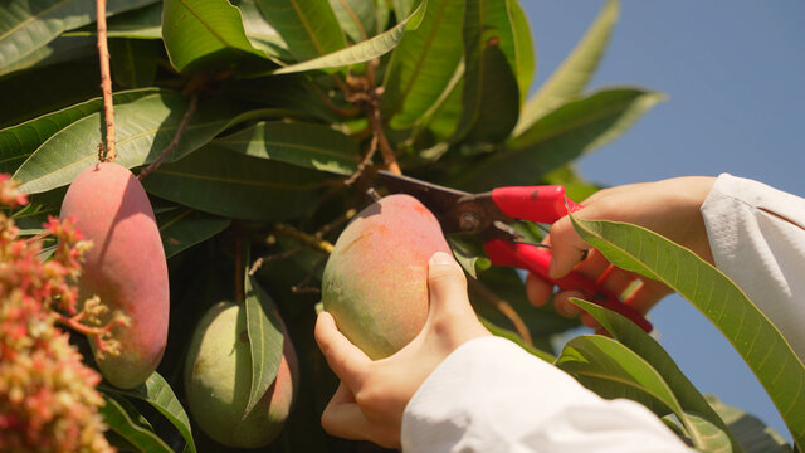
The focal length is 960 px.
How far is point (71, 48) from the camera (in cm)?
61.0
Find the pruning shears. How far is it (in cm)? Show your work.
Pixel: (506, 237)
Opposite edges: (380, 171), (649, 322)
Size in the image = sqrt((649 - 380)^2 + (322 - 171)^2) = 308 px
Physical size: about 20.0 cm
Distance from the camera = focal length * physical size / size in the image = 960 * 20.0 / 308 = 62.3 cm
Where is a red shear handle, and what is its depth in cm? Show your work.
Pixel: (566, 282)
Opposite edges: (488, 240), (650, 324)
Size in the image = sqrt((650 - 488)^2 + (324 - 240)^2) = 182 px
Physical size: about 12.1 cm
Distance from the camera = focal length * physical size / size in the image = 960 * 12.1 / 182 = 63.8 cm
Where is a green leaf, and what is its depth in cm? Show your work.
Pixel: (132, 137)
Opposite edges: (14, 175), (233, 105)
Size in the image = sqrt((233 - 14)^2 + (175 - 105)^2) = 230 px
Physical size: about 13.6 cm
Distance from the camera = focal length * physical size / size in the image = 960 * 13.6 / 230 = 56.8 cm
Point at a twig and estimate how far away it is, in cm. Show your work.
Pixel: (175, 139)
Opposite edges: (141, 180), (198, 95)
Size in the image = sqrt((198 - 141)^2 + (180 - 95)^2) = 102 px
Physical size: about 6.5 cm
Distance from the camera = focal length * physical size / size in the image = 960 * 6.5 / 102 = 61.2 cm
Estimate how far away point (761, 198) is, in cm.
56.1
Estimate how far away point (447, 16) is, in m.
0.651
